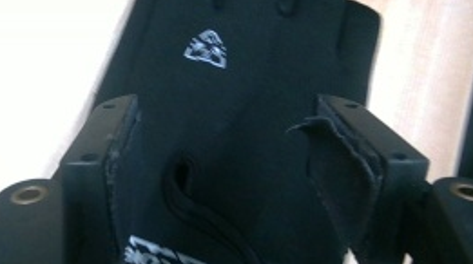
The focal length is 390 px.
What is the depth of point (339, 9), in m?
0.180
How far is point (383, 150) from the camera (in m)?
0.081
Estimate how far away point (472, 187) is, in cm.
7.4
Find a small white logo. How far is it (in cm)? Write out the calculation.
Position in the image: (205, 49)
Opposite edges: (191, 42), (226, 52)
Span in the image = √((226 - 191)² + (52 - 42)²) = 36 px
Real span ≈ 1.5 cm
Distance = focal length × real span / span in the image = 390 × 1.5 / 36 = 16.2 cm
